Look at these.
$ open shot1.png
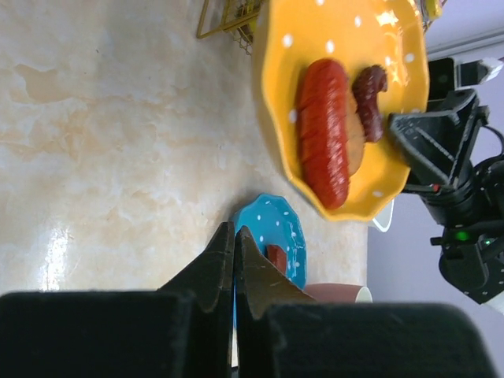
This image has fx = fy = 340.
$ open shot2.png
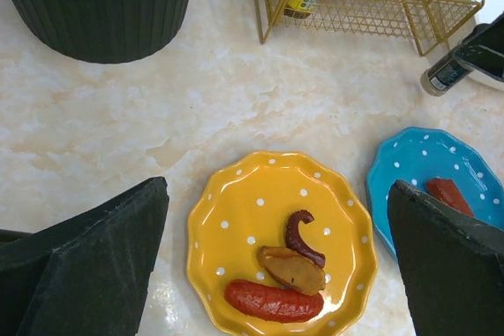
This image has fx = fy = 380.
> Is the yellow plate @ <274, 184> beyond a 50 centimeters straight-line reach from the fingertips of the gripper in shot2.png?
Nope.
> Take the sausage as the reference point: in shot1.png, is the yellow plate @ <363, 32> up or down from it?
up
